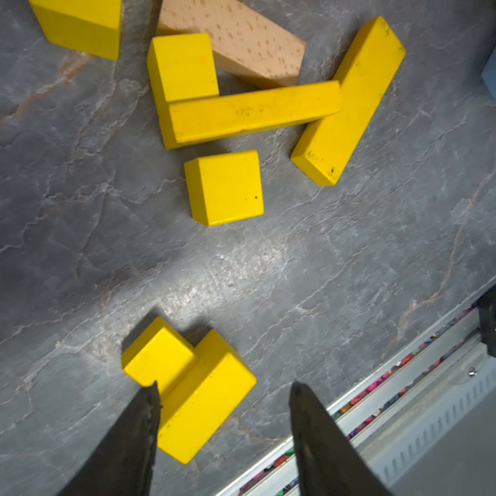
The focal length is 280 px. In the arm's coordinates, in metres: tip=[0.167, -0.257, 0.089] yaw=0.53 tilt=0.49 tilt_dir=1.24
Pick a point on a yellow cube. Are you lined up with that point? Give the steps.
Yellow cube: pixel (224, 178)
Where the gripper would land: (170, 316)
Offset right in the picture ≈ 0.021 m
Offset up in the picture ≈ 0.073 m
Picture right, in the arm's axes = (cos(yaw), sin(yaw)) = (cos(0.53), sin(0.53)) = (0.863, 0.506)
Picture up, in the arm's axes = (-sin(yaw), cos(yaw)) = (-0.506, 0.863)
Move = offset right * picture right + offset up * picture up = 0.021 * (0.863, 0.506) + 0.073 * (-0.506, 0.863) = (-0.019, 0.074) m
Target = tip + move = (0.167, -0.257) + (-0.019, 0.074) = (0.148, -0.183) m
Distance to move = sqrt((-0.019)^2 + 0.074^2) = 0.076 m
Lined up (within 0.02 m)? 0.076 >= 0.02, so no
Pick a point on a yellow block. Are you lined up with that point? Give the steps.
Yellow block: pixel (373, 59)
Where the gripper would land: (170, 316)
Offset right in the picture ≈ 0.122 m
Offset up in the picture ≈ 0.141 m
Picture right, in the arm's axes = (cos(yaw), sin(yaw)) = (cos(0.53), sin(0.53)) = (0.863, 0.506)
Picture up, in the arm's axes = (-sin(yaw), cos(yaw)) = (-0.506, 0.863)
Move = offset right * picture right + offset up * picture up = 0.122 * (0.863, 0.506) + 0.141 * (-0.506, 0.863) = (0.034, 0.183) m
Target = tip + move = (0.167, -0.257) + (0.034, 0.183) = (0.201, -0.074) m
Distance to move = sqrt(0.034^2 + 0.183^2) = 0.186 m
Lined up (within 0.02 m)? 0.186 >= 0.02, so no
